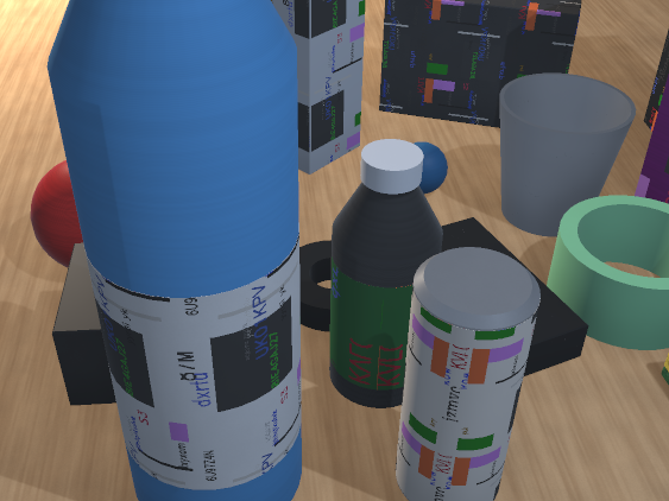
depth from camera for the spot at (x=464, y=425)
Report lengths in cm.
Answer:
37.0 cm
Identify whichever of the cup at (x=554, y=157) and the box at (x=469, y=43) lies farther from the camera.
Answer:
The box
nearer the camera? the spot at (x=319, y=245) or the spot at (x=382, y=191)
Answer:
The spot at (x=382, y=191)
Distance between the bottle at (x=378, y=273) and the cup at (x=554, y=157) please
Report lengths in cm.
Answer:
20.1 cm
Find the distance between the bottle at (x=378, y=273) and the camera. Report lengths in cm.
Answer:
41.4 cm
